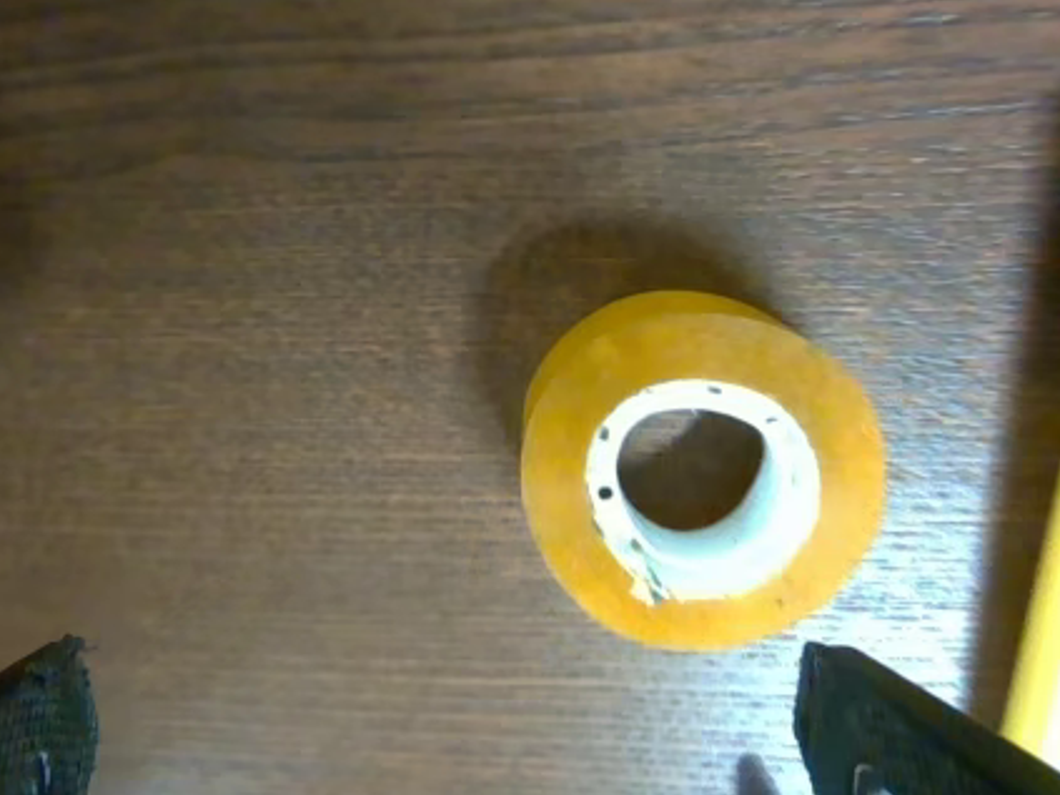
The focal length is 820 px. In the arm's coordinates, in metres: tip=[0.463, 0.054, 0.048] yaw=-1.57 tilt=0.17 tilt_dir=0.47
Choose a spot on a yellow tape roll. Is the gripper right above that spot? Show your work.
Yellow tape roll: pixel (707, 588)
Going straight down, the gripper lands at: (478, 494)
Offset right in the image ≈ 0.038 m
Offset up in the image ≈ -0.007 m
Image right, in the arm's axes = (cos(yaw), sin(yaw)) = (cos(-1.57), sin(-1.57)) = (0.001, -1.000)
Image up, in the arm's axes = (-sin(yaw), cos(yaw)) = (1.000, 0.001)
Move = offset right × image right + offset up × image up = 0.038 × (0.001, -1.000) + (-0.007) × (1.000, 0.001) = (-0.007, -0.038) m
Target = tip + move = (0.463, 0.054) + (-0.007, -0.038) = (0.456, 0.016) m
Distance to move = √((-0.007)² + (-0.038)²) = 0.039 m
Lined up (within 0.02 m)? 0.039 ≥ 0.02, so no
